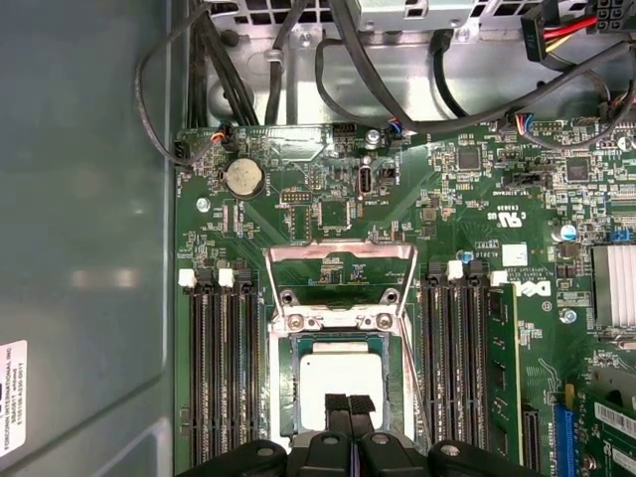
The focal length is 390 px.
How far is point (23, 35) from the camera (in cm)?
11.4
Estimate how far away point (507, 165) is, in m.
0.213
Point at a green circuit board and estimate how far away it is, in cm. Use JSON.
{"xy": [478, 198], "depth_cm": 21.3}
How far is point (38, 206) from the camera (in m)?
0.120
